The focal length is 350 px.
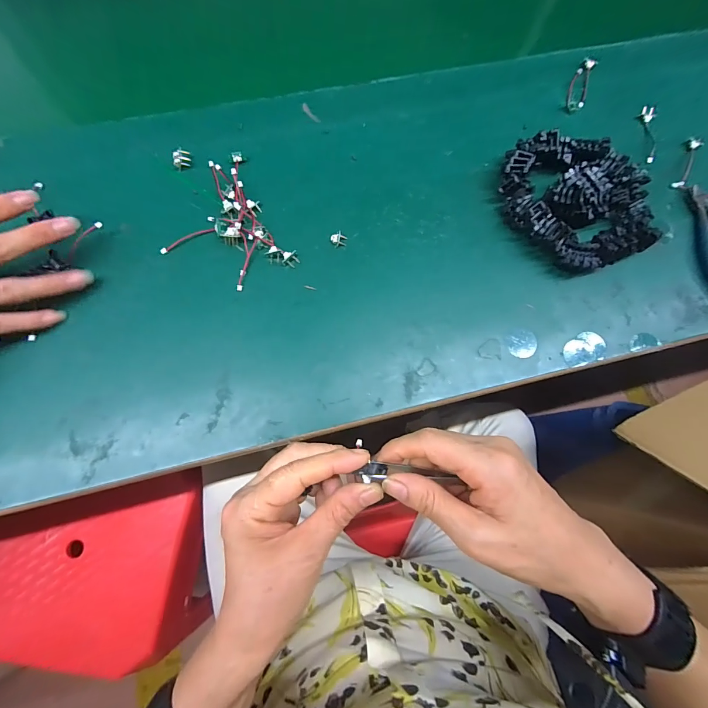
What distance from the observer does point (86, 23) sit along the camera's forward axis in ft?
5.010

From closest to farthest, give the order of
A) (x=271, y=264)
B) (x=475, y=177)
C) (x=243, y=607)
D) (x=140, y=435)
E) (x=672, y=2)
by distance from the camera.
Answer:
(x=243, y=607), (x=140, y=435), (x=271, y=264), (x=475, y=177), (x=672, y=2)

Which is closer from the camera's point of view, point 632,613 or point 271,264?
point 632,613

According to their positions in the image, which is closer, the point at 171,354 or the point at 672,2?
the point at 171,354

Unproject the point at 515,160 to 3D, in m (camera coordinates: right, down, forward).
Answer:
(0.152, -0.183, 0.329)

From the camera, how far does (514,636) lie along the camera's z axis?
305mm

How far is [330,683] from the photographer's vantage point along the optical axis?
0.263 meters

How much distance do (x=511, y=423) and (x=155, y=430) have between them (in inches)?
21.40

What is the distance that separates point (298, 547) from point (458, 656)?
17.4 centimetres

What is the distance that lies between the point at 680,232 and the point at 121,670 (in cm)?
85.5

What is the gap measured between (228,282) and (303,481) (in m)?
0.193

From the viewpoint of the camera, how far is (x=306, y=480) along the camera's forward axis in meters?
0.215

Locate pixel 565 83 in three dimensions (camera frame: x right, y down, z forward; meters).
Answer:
(0.239, -0.305, 0.395)

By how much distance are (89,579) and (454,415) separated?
0.622 m

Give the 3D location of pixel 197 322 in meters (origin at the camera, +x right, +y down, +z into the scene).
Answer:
(-0.138, -0.028, 0.306)

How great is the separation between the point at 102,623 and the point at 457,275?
2.114 feet

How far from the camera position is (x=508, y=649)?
0.289 metres

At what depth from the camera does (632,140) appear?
0.378m

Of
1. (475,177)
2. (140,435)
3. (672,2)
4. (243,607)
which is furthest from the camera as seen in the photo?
(672,2)

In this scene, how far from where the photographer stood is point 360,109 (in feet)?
1.195

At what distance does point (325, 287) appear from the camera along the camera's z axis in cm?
32.1

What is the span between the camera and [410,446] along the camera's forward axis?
0.224m

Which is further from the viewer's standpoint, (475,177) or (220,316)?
(475,177)
